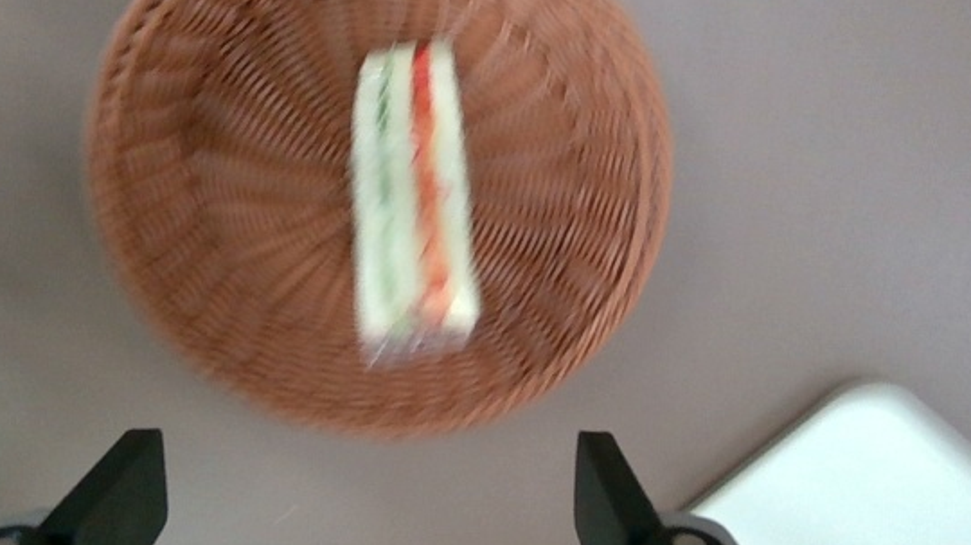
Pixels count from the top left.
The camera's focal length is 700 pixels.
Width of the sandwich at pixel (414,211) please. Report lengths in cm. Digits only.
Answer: 5.4
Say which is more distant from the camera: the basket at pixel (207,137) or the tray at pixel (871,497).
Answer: tray
